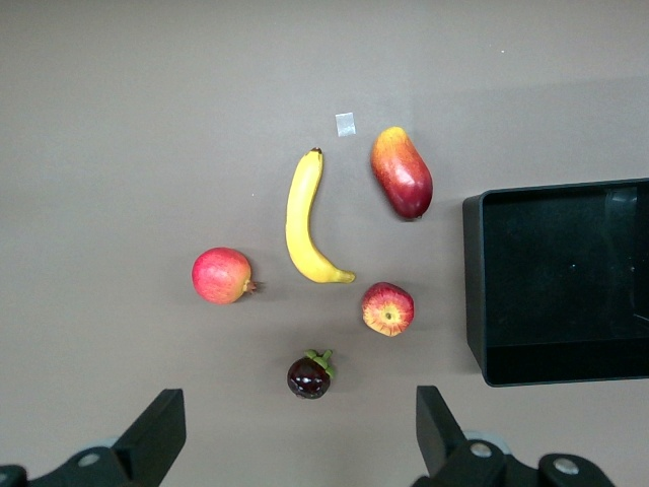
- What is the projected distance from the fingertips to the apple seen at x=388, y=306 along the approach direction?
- 0.343 meters
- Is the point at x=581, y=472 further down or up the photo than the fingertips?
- down
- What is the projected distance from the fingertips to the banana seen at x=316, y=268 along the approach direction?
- 0.373 meters
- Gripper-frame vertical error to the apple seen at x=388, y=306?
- down by 0.044 meters
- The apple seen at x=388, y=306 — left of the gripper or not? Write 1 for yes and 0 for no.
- 0
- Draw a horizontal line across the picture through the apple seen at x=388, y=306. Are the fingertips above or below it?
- below
